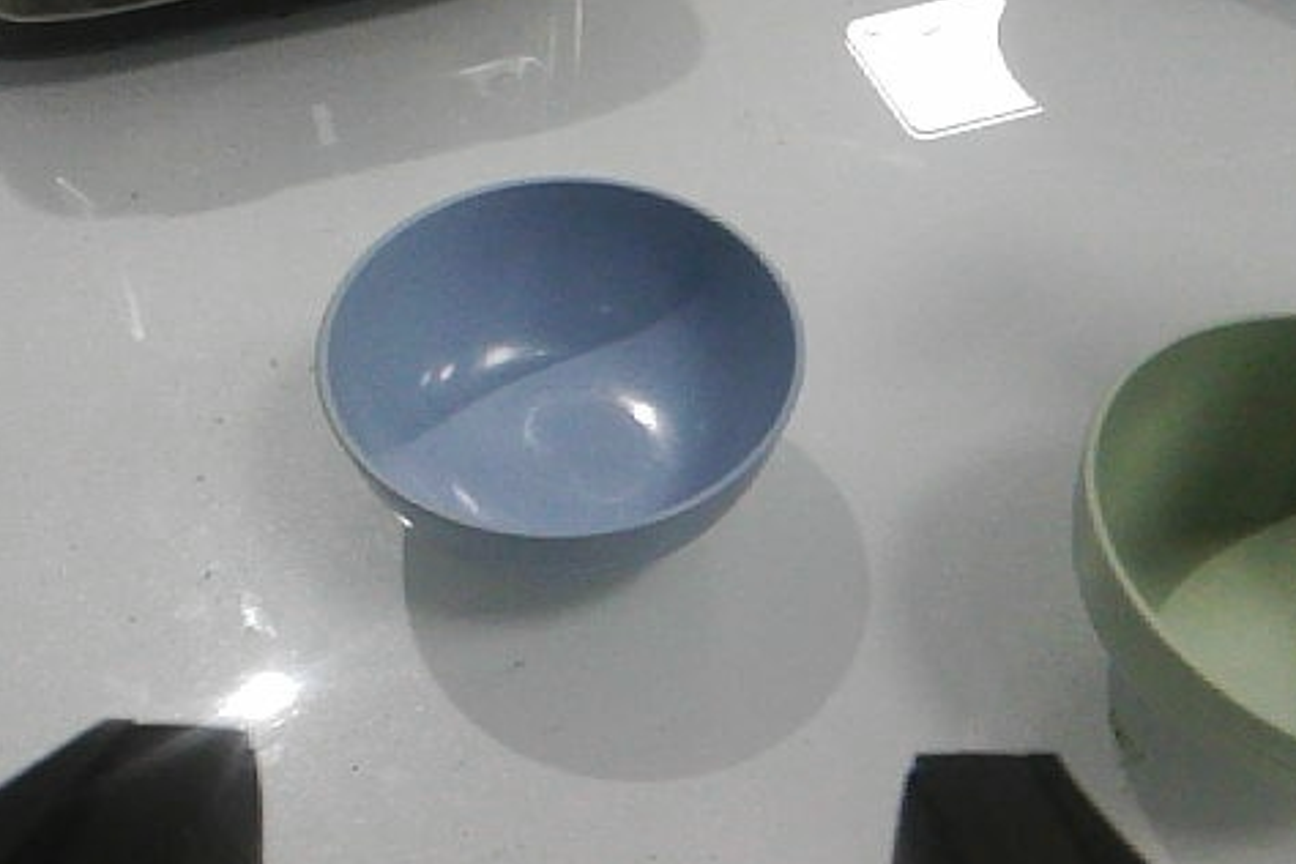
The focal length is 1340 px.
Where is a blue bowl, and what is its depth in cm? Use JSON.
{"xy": [564, 362], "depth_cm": 43.2}
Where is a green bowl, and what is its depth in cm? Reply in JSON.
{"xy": [1275, 589], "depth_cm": 37.5}
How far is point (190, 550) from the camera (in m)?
0.399
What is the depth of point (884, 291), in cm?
45.7
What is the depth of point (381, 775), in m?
0.355
